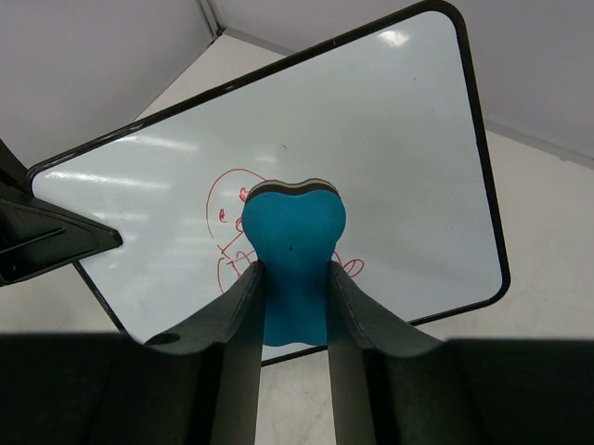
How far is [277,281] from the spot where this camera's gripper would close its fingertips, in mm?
9

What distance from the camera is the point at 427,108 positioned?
0.215m

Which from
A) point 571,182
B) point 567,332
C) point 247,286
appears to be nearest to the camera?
point 247,286

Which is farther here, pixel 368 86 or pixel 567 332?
pixel 567 332

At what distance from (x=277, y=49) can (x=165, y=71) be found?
24.9 centimetres

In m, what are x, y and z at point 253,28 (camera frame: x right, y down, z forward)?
(-0.095, -0.429, 0.775)

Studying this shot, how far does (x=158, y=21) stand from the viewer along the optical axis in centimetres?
71.8

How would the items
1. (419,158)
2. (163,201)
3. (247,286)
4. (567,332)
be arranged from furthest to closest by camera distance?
(567,332) > (163,201) > (419,158) > (247,286)

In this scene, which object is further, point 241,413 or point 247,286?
point 247,286

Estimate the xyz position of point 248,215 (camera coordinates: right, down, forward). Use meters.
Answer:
(-0.018, -0.004, 0.132)

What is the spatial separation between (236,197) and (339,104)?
0.094 m

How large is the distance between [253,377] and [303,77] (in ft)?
0.571

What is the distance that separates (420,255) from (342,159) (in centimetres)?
9.1

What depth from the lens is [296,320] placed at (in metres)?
0.154

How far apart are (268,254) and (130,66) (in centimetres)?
74.1

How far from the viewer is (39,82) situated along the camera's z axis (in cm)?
60.4

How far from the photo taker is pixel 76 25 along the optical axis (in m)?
0.608

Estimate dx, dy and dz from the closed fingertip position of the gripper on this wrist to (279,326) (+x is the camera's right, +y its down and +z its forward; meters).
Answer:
(-0.006, 0.025, 0.005)

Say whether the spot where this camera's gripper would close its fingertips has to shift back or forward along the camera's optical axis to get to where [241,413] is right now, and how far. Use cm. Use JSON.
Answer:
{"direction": "back", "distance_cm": 7.0}

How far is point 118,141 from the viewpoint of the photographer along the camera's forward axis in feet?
0.785

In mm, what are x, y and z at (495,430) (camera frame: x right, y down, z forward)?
(16, 17, 30)

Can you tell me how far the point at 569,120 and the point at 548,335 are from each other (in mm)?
315

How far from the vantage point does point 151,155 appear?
24.3 cm

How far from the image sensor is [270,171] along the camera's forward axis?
0.806 ft

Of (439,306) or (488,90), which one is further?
(488,90)

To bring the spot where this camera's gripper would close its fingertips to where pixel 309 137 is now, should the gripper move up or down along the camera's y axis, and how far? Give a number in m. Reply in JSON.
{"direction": "up", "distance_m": 0.075}

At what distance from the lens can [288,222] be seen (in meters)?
0.133
